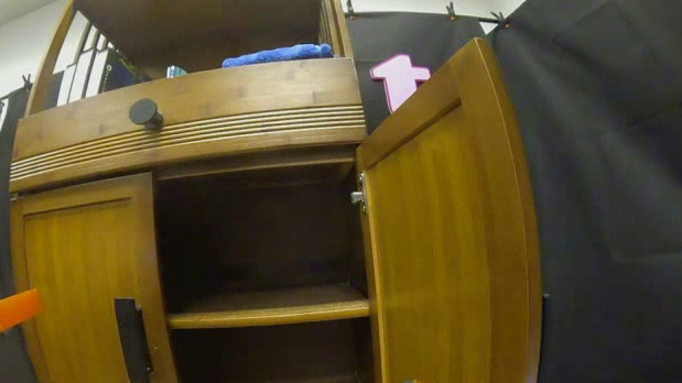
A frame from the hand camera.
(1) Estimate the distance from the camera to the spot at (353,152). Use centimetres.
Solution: 48.4 cm.
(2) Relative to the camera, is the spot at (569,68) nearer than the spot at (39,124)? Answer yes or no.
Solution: No.
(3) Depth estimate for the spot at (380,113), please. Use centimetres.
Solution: 111.9 cm.
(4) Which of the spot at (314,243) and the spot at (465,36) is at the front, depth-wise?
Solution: The spot at (314,243).
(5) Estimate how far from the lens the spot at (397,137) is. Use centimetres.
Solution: 33.1 cm.
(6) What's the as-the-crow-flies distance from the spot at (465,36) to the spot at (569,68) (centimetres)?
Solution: 46.1 cm.
